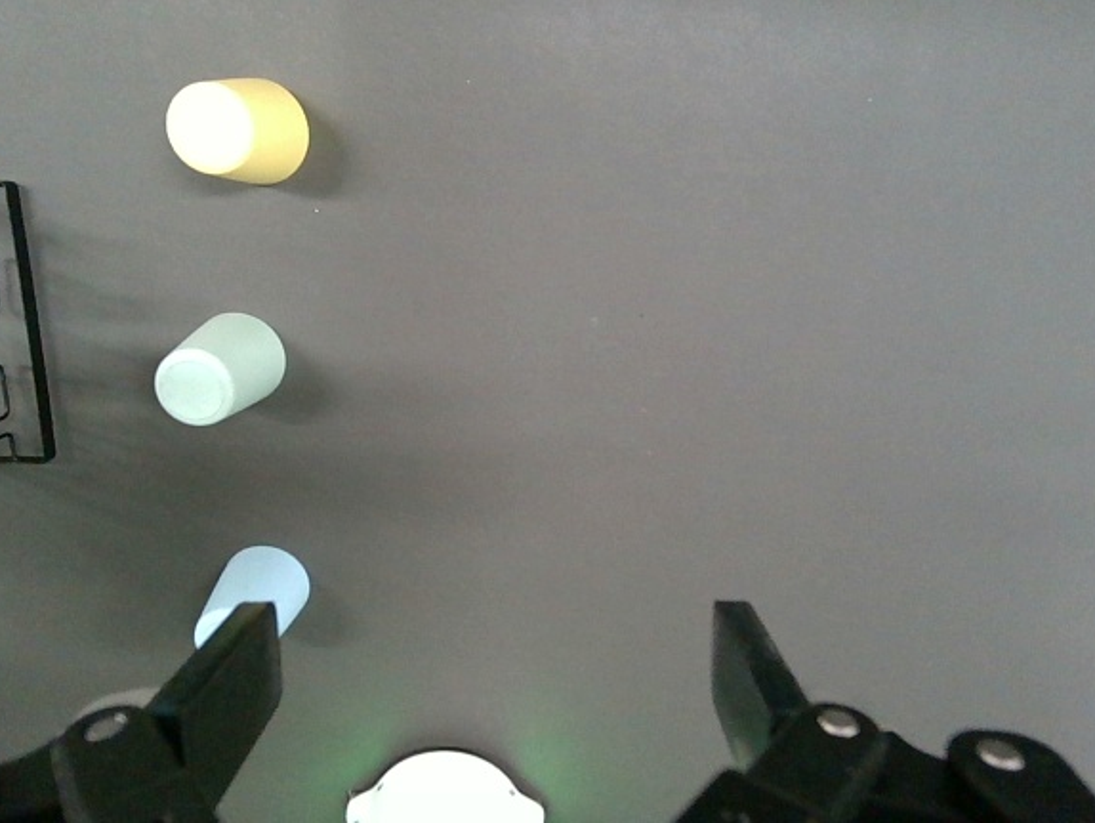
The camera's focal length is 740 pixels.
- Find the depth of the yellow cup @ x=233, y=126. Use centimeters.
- Depth: 46.5cm.
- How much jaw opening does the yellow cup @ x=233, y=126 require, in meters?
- Just about 0.065m.
